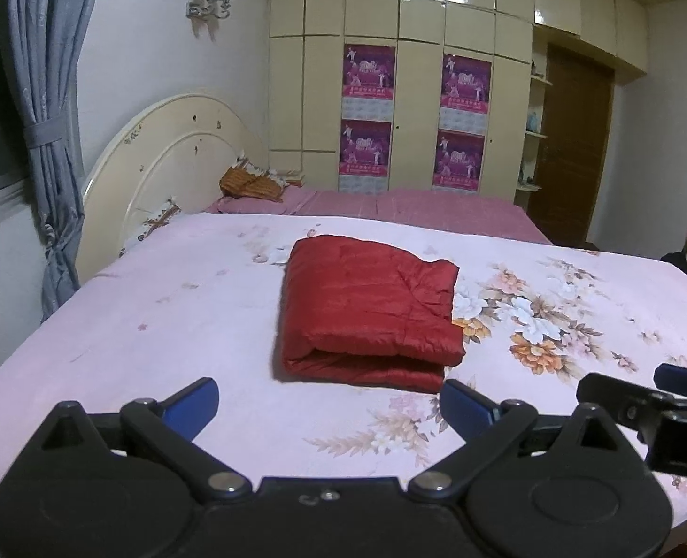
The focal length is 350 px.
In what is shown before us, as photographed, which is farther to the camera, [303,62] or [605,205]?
[605,205]

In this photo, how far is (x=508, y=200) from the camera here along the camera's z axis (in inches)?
102.14

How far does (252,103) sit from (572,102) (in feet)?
9.234

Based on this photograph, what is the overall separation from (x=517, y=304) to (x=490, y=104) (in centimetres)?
228.9

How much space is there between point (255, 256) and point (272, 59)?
7.325ft

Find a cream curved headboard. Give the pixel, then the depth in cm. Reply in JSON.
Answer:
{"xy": [170, 168], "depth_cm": 128.9}

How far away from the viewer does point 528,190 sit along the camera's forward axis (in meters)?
2.664

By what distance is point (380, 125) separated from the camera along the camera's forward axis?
96.01 inches

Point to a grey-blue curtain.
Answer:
[48, 145]

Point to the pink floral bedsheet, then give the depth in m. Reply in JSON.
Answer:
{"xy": [151, 328], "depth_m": 0.480}

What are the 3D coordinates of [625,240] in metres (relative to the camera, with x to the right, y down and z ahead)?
(2.661, -0.417, 2.483)

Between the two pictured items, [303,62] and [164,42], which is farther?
[303,62]

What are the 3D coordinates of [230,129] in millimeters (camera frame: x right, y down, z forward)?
(-639, -870, 1809)

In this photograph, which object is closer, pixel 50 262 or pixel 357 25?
pixel 50 262

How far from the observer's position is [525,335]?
519 mm

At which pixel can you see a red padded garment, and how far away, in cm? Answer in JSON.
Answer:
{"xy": [367, 314], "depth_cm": 42.5}

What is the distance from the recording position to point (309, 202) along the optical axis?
2039 millimetres

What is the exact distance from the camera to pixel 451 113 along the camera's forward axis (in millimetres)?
2336

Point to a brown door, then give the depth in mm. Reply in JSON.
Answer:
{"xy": [569, 145], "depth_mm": 2647}

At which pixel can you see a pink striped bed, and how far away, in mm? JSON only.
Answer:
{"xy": [433, 210], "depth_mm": 1905}

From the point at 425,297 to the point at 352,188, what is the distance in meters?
2.323

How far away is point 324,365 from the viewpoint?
0.402 m

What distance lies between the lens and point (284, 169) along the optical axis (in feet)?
8.694
